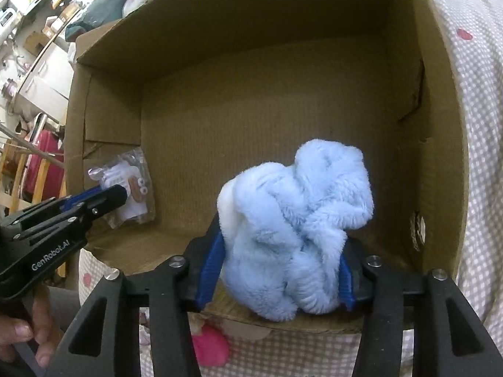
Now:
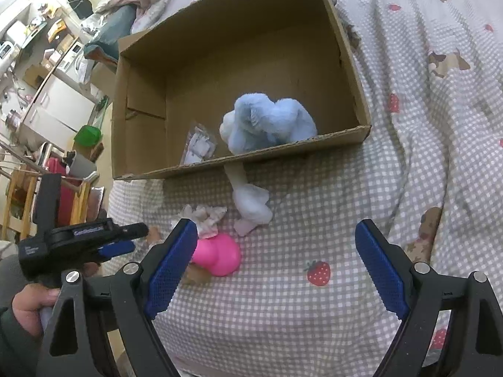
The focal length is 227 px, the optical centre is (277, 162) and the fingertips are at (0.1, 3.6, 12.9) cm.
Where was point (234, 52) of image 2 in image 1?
[240, 64]
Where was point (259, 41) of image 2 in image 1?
[280, 51]
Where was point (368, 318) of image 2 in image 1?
out of view
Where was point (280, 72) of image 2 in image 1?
[306, 113]
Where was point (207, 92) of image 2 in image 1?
[195, 121]
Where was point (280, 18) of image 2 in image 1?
[320, 22]
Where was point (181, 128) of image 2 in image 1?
[157, 170]
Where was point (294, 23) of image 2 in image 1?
[339, 32]
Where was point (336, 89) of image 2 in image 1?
[388, 161]
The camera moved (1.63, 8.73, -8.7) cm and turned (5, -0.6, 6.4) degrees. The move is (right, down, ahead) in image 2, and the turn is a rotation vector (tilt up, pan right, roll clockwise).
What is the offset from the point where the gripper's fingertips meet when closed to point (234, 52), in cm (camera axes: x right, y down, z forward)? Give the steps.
Same point in image 1: (240, 64)
Lens distortion: too large to triangulate
Estimated depth ≈ 29.2 cm
Right of the camera ≈ -6.2 cm
Down from the camera ≈ -15.6 cm
Offset = (right, down, depth) − fingertips = (-6.2, -15.6, 29.2) − (0.1, 3.6, 12.9) = (-6.3, -19.2, 16.3) cm
Is that point where the fingertips would close? no
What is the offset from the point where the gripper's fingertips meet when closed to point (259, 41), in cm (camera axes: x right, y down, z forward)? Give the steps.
Same point in image 1: (280, 51)
Lens distortion: too large to triangulate
Estimated depth ≈ 28.0 cm
Right of the camera ≈ -2.5 cm
Down from the camera ≈ -16.7 cm
Offset = (right, down, depth) − fingertips = (-2.5, -16.7, 28.0) − (0.1, 3.6, 12.9) = (-2.6, -20.3, 15.1) cm
Is that point where the fingertips would close? no
